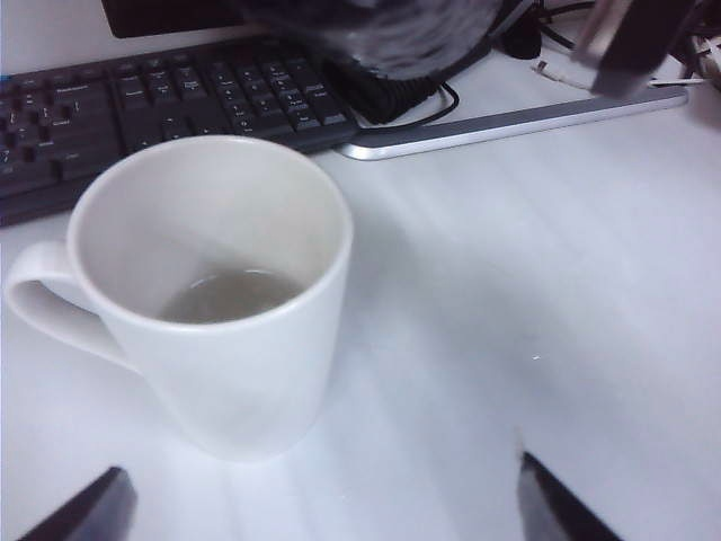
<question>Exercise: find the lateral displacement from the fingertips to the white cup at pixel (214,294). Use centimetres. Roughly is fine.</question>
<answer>left: 6 cm</answer>
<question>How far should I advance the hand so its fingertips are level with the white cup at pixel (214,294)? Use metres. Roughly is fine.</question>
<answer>~0.13 m</answer>
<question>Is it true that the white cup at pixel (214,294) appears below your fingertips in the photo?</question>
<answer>no</answer>
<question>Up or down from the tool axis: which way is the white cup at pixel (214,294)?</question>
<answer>down</answer>
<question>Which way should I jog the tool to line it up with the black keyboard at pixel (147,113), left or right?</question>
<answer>left</answer>
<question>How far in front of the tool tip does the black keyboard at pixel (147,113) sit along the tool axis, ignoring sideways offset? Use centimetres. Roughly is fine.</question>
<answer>~27 cm</answer>
